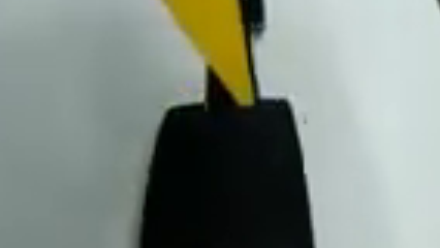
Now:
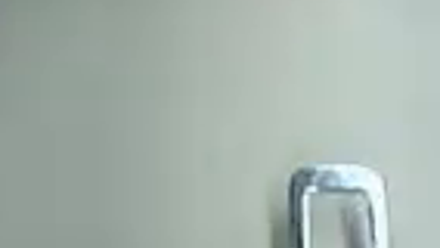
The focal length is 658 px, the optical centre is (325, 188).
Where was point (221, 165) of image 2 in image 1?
out of view
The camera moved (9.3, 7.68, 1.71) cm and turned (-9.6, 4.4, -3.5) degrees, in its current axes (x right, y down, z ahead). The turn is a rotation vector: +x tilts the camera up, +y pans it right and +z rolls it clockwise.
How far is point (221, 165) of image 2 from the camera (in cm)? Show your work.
Match in image 1: out of view, so can't triangulate
Depth by eye ~ 16.1 cm
